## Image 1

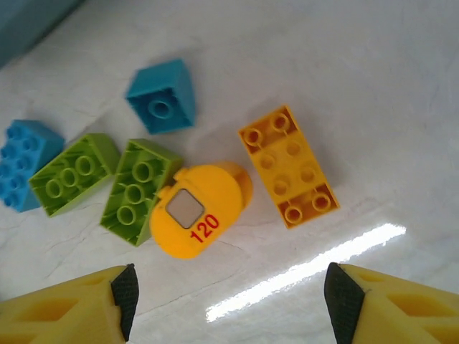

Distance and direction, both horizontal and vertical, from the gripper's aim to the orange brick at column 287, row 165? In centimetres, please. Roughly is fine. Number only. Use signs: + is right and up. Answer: +3, +1
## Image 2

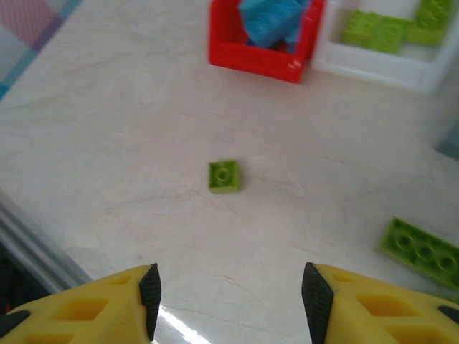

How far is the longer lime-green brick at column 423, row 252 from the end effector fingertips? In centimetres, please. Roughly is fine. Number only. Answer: 22
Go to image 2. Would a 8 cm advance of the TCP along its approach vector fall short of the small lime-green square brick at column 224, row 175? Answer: yes
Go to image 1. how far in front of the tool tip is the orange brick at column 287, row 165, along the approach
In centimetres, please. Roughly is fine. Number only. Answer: 7
